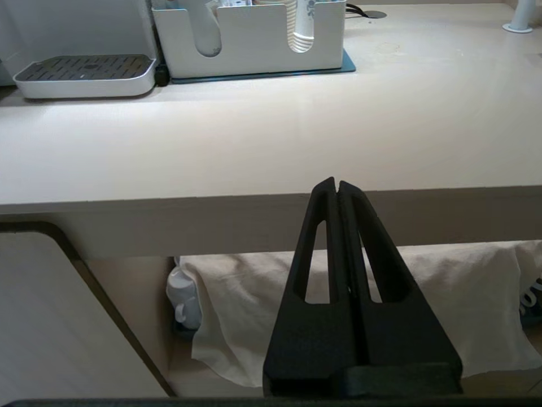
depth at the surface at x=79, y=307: 0.523 m
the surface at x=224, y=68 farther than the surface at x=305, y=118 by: 0.095 m
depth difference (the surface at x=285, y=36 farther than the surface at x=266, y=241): 0.123 m
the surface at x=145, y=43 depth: 0.596 m
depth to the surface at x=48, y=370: 0.661 m
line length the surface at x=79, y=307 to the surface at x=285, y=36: 0.485 m
